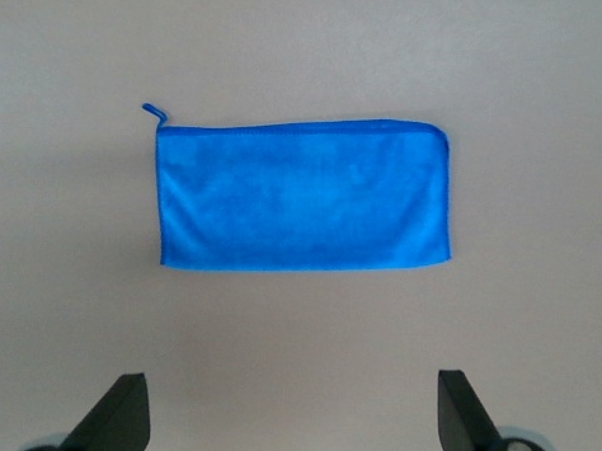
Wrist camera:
- Does the towel located at (301, 196) sit beyond the 700 mm mark from the camera?
[1] Yes [2] No
- [2] No
- Please determine how far apart point (446, 297) and the towel located at (301, 196) are.
[1] 186 mm [2] 320 mm
- [1] 186 mm
- What's the camera depth reading for point (272, 211)?
[1] 506 mm [2] 158 mm [3] 283 mm [4] 89 mm
- [1] 506 mm
- Camera-to-point (537, 142) range?
[1] 60 mm [2] 468 mm [3] 119 mm [4] 236 mm
- [2] 468 mm
- How long would a straight line from point (319, 8) to point (93, 369) be?
[1] 454 mm [2] 1773 mm [3] 897 mm
- [1] 454 mm
